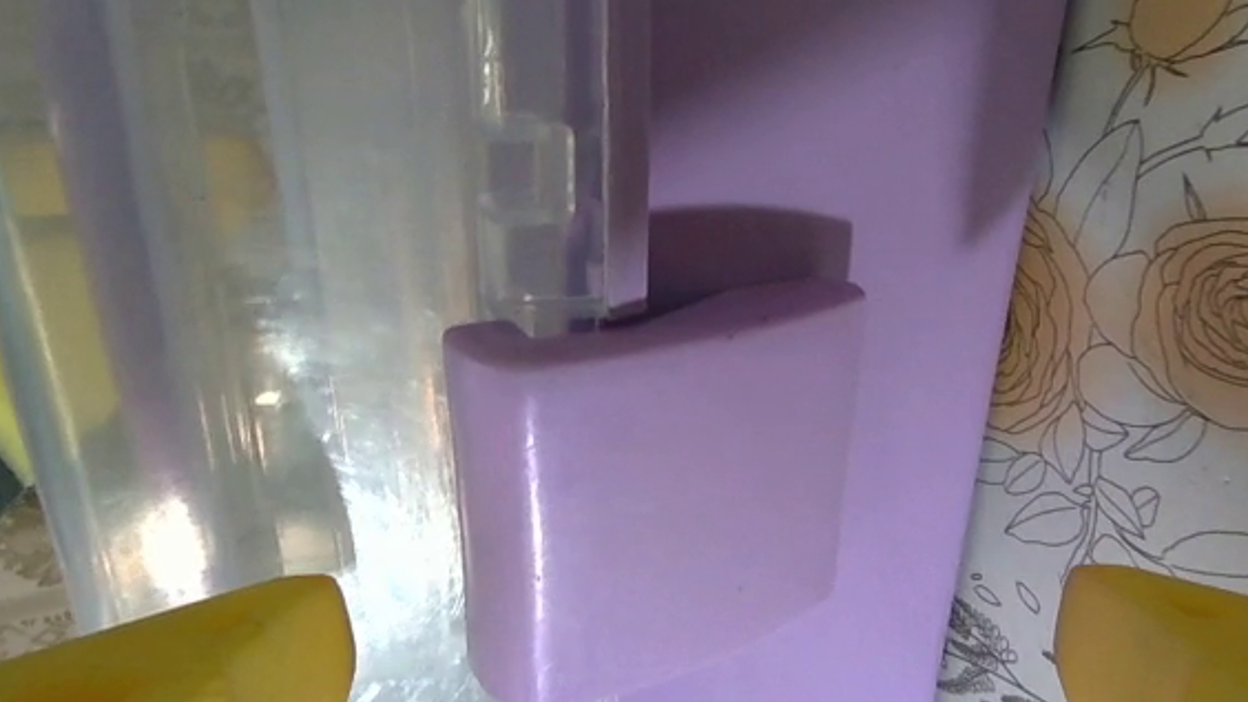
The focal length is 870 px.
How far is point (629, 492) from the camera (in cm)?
8.6
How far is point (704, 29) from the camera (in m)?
0.084
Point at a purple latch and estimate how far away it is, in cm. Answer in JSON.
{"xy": [653, 481], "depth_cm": 8.7}
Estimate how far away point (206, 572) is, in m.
0.101
